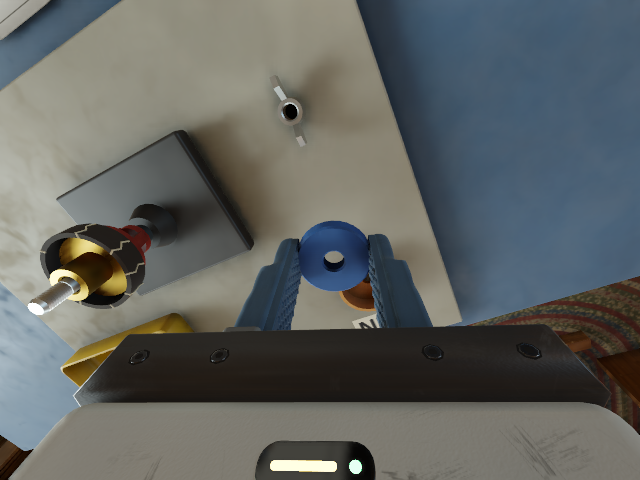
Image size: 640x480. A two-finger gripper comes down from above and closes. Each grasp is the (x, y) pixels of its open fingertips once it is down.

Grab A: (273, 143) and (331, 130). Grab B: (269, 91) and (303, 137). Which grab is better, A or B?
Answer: A

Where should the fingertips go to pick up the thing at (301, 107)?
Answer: [[266, 116], [319, 105]]

